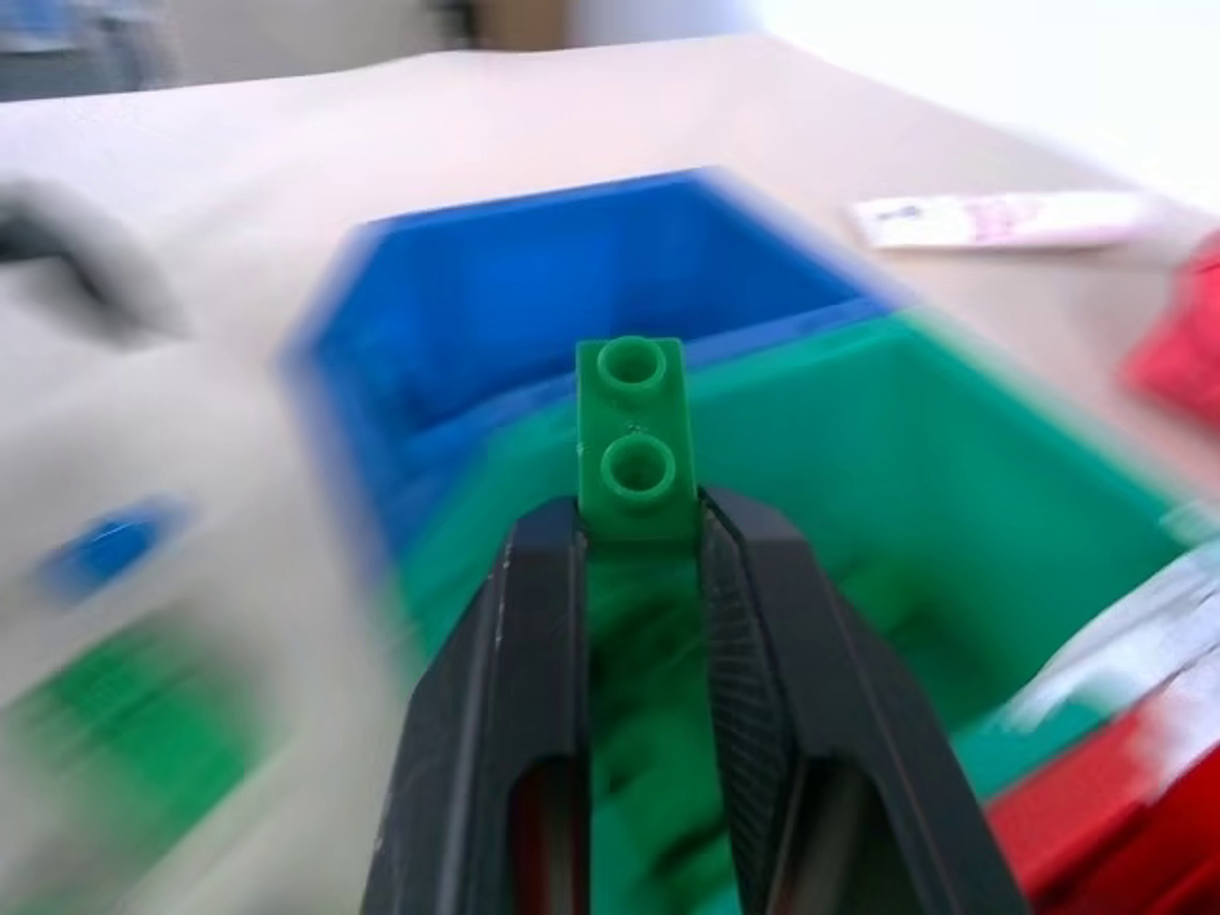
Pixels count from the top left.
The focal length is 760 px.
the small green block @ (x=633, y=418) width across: 15 millimeters.
